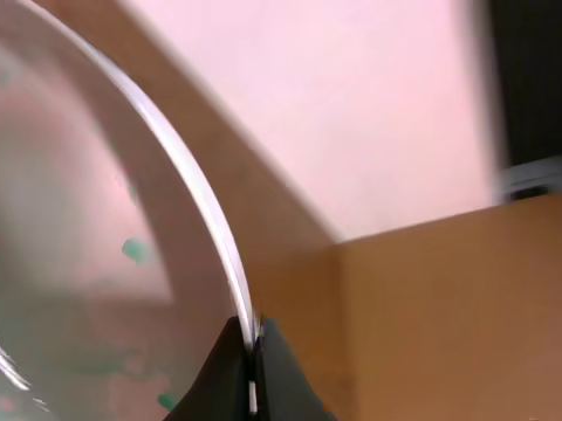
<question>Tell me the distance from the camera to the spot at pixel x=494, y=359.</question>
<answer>About 0.71m.</answer>
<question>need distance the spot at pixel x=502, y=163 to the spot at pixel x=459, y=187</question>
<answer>About 0.09m.</answer>
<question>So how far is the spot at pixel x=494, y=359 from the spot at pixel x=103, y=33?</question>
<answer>About 0.80m.</answer>
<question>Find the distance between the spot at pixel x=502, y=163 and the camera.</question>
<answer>About 0.75m.</answer>
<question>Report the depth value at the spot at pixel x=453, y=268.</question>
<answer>About 0.82m.</answer>
